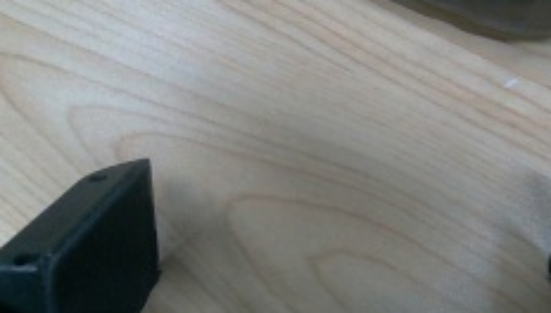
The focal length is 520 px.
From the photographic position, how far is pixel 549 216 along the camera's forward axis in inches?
4.07

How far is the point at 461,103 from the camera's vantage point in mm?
118

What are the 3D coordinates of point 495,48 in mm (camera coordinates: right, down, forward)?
(55, -27, 126)

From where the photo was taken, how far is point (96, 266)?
0.07 metres

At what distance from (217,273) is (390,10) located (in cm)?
8.0

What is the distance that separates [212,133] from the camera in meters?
0.12

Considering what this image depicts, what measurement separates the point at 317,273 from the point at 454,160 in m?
0.04

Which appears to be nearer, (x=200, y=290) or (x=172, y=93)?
(x=200, y=290)

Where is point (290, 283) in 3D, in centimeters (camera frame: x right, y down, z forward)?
(0.3, 2.5, 10.0)

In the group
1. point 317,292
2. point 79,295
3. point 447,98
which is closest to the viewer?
point 79,295

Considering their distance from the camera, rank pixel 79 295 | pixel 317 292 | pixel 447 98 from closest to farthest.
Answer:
pixel 79 295
pixel 317 292
pixel 447 98

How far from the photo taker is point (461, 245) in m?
0.10

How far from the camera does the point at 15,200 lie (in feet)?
0.37

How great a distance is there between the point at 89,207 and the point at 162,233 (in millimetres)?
33

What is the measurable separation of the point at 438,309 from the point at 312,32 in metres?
0.07

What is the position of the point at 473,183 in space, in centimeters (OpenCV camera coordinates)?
(4.2, 0.6, 10.8)

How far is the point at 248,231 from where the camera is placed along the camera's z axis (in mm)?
106

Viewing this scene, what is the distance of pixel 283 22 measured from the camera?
13.3 cm

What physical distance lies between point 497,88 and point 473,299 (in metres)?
0.05

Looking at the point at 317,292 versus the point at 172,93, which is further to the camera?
the point at 172,93

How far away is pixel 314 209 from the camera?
0.11 metres

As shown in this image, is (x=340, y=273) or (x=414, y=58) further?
(x=414, y=58)
